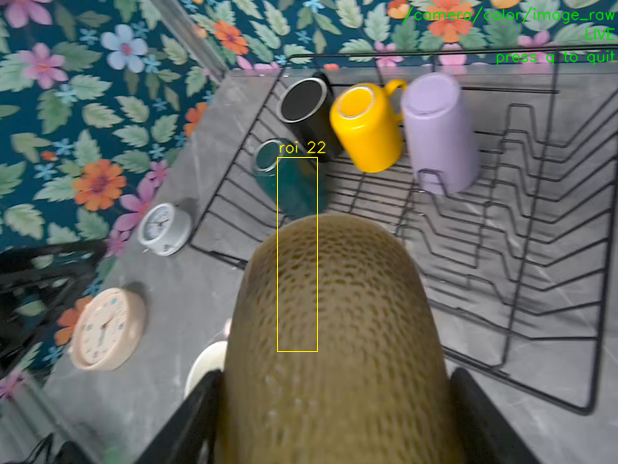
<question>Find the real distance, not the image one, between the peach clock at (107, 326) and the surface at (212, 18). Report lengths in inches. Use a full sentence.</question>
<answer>distance from the peach clock at (107, 326) to the surface at (212, 18) is roughly 24.4 inches</answer>
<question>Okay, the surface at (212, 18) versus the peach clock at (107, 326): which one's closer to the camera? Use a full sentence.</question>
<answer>Measured from the camera, the closer of the surface at (212, 18) and the peach clock at (107, 326) is the peach clock at (107, 326).</answer>
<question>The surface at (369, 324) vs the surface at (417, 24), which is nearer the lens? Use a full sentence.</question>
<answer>Looking at the surface at (369, 324) and the surface at (417, 24), the camera sits closer to the surface at (369, 324).</answer>
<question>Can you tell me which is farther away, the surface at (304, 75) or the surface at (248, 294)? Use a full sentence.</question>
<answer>Out of the surface at (304, 75) and the surface at (248, 294), the one further from the camera is the surface at (304, 75).</answer>
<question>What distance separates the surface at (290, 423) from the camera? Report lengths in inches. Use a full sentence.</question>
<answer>Relative to the camera, the surface at (290, 423) sits at a depth of 2.8 inches.</answer>
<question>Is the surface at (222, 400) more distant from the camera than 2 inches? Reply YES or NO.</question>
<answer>YES</answer>
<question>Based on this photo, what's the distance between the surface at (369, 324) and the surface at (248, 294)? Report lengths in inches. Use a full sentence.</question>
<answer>Going straight from the surface at (369, 324) to the surface at (248, 294) covers 1.4 inches.</answer>
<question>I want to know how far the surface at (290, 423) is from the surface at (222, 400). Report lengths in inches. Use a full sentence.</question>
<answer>The surface at (222, 400) lies at a distance from the surface at (290, 423) of about 1.0 inches.</answer>
